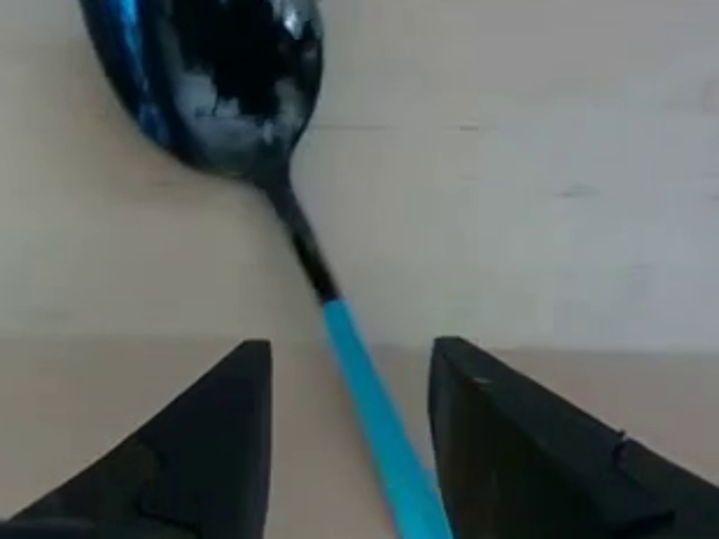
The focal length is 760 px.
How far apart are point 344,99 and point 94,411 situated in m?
0.066

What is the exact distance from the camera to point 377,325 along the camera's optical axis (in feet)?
0.439

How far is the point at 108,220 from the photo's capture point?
0.378 feet

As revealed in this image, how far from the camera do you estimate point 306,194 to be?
0.408 feet

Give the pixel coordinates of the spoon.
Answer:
(204,31)

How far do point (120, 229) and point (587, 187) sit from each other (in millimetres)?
82

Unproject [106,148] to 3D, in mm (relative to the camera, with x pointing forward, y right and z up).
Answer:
(113, -39, 19)

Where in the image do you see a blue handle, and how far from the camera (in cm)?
[377, 428], 13.8 cm

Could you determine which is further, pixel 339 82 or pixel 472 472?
pixel 339 82

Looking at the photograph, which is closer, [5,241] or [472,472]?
[472,472]

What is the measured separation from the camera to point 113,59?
9.9 cm

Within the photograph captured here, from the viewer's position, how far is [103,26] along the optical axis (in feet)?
0.317

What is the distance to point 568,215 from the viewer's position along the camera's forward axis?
141 millimetres

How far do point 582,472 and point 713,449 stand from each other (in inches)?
4.27

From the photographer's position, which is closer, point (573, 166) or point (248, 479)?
point (248, 479)

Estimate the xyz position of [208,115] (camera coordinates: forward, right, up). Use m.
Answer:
(0.104, -0.021, 0.022)

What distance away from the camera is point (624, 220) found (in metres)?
0.145

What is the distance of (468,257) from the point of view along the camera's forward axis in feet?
0.448

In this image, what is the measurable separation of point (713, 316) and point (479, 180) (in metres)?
0.058
